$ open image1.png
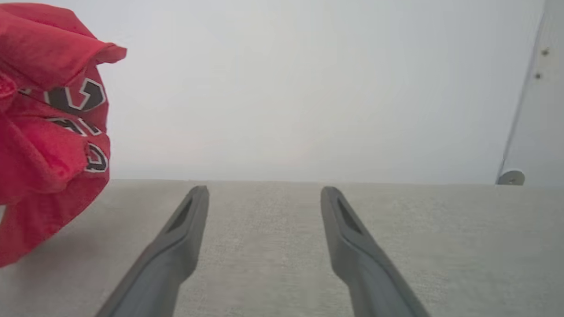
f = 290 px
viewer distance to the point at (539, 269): 24.7 cm.
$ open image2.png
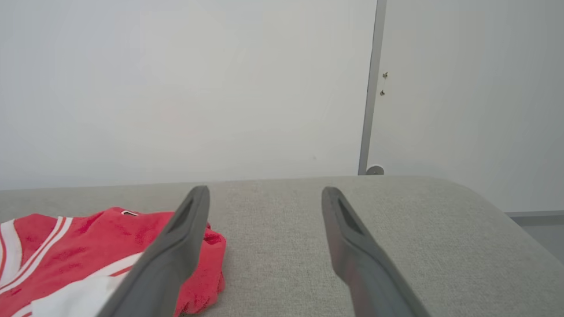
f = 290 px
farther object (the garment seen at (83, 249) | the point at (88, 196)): The point at (88, 196).
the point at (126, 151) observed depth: 59.0 cm.
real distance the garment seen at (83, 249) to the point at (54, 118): 43.9 cm.
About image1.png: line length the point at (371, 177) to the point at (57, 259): 48.0 cm.
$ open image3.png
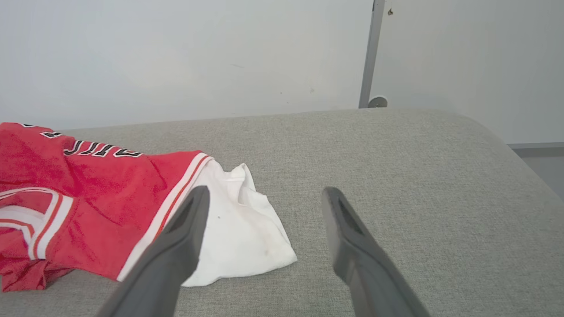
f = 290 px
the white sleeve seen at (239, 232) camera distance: 24.2 cm.
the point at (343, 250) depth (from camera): 8.4 cm.
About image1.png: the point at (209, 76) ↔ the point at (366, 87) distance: 26.5 cm.
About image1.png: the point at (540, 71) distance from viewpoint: 47.4 cm.
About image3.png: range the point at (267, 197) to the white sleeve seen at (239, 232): 6.1 cm.
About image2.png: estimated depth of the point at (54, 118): 54.5 cm.
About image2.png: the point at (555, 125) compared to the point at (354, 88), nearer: The point at (354, 88).
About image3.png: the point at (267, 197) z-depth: 29.4 cm.
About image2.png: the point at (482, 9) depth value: 57.3 cm.
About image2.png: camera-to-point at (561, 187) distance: 78.3 cm.
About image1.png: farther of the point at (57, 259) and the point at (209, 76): The point at (209, 76).
